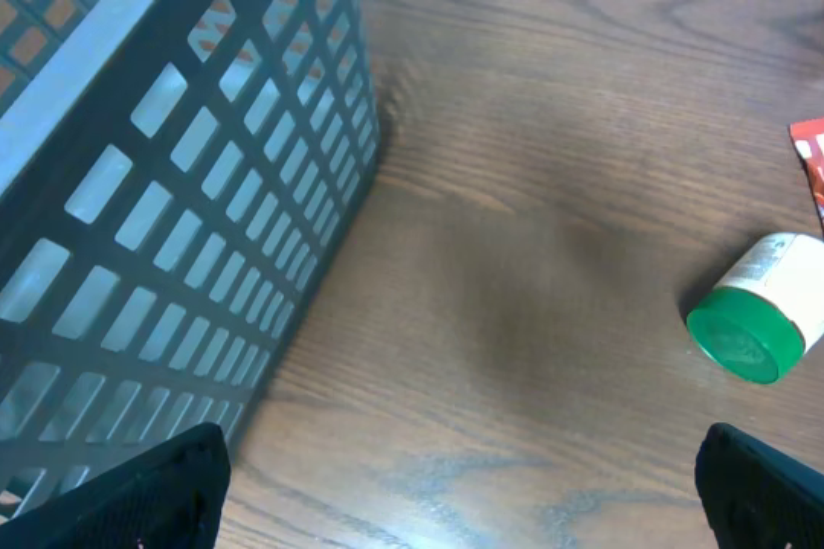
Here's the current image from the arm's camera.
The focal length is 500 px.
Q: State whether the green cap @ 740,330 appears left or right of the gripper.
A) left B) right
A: B
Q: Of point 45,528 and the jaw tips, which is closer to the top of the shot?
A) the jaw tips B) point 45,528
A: A
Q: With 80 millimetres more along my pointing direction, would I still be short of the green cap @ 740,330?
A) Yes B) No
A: A
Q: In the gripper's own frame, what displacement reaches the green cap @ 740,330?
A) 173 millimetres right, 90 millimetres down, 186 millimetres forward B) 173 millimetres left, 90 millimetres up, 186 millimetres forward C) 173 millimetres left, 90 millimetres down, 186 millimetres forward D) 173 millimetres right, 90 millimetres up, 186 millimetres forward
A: A
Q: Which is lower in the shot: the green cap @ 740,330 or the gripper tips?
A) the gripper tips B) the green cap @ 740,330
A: A
